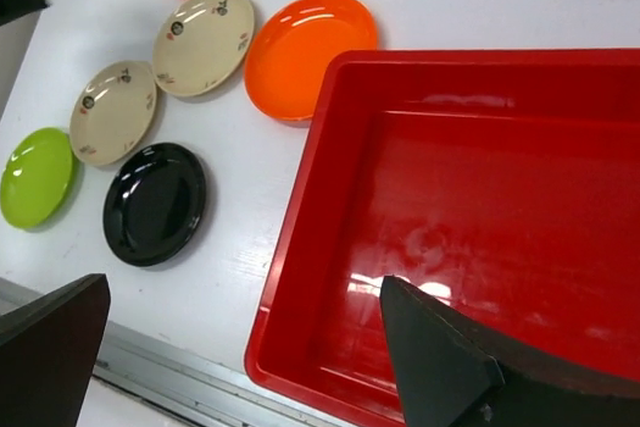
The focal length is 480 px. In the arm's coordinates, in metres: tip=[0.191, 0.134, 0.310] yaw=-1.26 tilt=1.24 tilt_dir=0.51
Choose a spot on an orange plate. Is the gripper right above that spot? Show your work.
Orange plate: at (294, 48)
Going straight down, the gripper lands at: (426, 345)
Gap right in the image ≈ -0.109 m
Gap up in the image ≈ 0.323 m
Image right, in the arm's axes = (cos(yaw), sin(yaw)) = (cos(-1.26), sin(-1.26)) = (0.306, -0.952)
Image up, in the arm's axes = (-sin(yaw), cos(yaw)) = (0.952, 0.306)
Move = gap right × image right + gap up × image up = -0.109 × (0.306, -0.952) + 0.323 × (0.952, 0.306) = (0.274, 0.203) m
New position = tip + move = (0.191, 0.134) + (0.274, 0.203) = (0.465, 0.337) m
Distance to move = √(0.274² + 0.203²) = 0.341 m
Lined up (within 0.02 m)? 0.341 ≥ 0.02, so no
